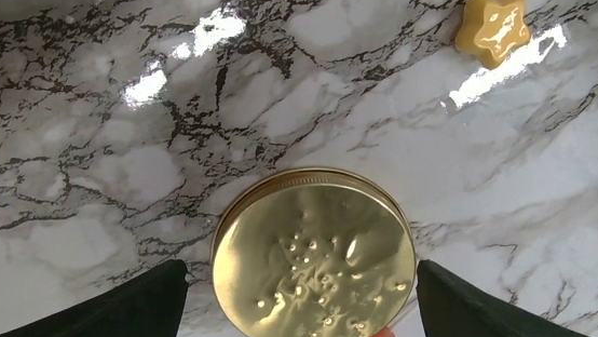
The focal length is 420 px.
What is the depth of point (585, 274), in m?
0.194
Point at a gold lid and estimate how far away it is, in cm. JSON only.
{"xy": [313, 252], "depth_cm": 16.5}
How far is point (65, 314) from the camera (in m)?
0.093
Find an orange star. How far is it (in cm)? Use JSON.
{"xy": [492, 30], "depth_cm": 13.1}
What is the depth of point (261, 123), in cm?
15.3
